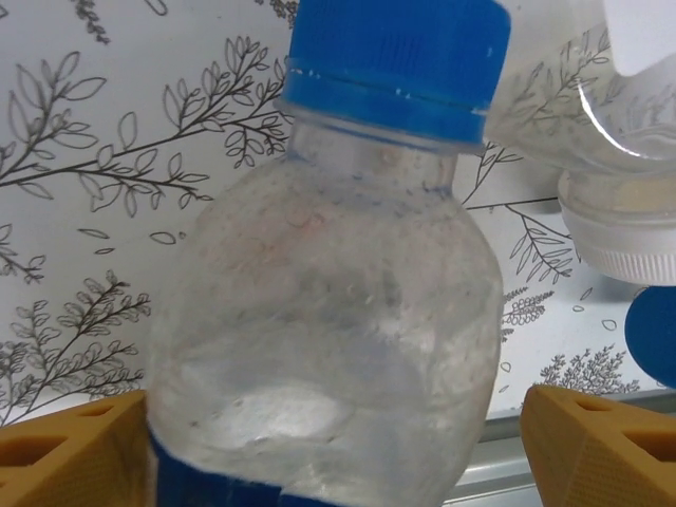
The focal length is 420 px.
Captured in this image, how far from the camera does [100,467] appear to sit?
7.1 centimetres

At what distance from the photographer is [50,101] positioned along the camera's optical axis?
0.252 feet

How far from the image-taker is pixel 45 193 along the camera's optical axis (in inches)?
3.26

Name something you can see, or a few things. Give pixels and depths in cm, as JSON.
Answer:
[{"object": "blue cap", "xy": [396, 63], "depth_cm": 6.3}]

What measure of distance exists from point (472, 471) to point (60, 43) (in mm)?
177

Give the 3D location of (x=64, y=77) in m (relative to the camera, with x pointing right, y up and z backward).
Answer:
(-0.049, 0.032, -0.076)

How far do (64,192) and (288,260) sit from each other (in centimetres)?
5.1

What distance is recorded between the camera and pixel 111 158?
0.272 ft

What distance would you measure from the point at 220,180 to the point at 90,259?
3.3cm

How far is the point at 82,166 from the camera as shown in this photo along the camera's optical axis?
8.2 centimetres

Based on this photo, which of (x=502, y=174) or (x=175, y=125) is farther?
(x=502, y=174)

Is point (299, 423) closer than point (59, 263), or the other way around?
point (299, 423)

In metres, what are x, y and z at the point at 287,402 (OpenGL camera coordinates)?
(-0.007, -0.024, -0.067)

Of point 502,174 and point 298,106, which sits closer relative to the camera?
point 298,106

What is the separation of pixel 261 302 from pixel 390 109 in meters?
0.038

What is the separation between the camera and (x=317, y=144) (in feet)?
0.245

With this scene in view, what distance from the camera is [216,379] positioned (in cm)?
6.9

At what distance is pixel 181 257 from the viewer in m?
0.095
